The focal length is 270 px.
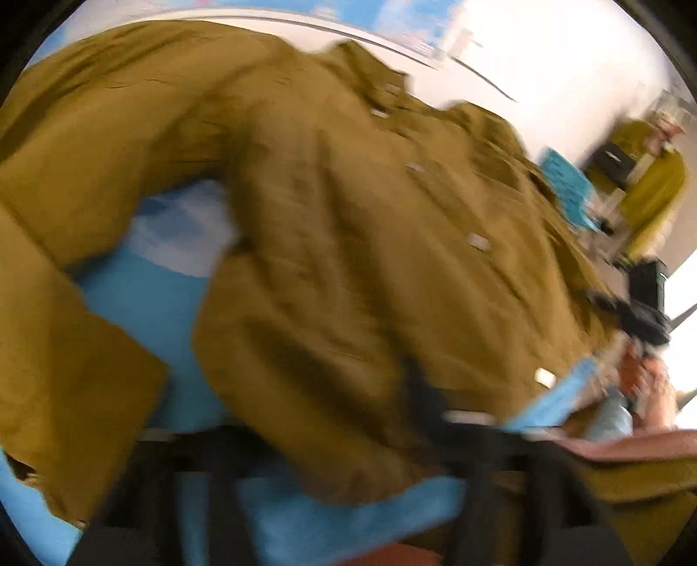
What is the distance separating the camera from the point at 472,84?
0.43m

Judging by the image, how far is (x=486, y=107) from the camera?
1.607 ft

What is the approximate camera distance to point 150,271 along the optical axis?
5.48 inches

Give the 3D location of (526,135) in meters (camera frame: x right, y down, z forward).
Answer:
(0.557, -0.503, 0.591)

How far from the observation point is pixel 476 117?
1.159 feet

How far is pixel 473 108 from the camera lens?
0.35 m

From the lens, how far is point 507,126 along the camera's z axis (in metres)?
0.34

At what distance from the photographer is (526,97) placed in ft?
1.51

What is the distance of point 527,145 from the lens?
62.7 cm

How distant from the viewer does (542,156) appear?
0.67 metres
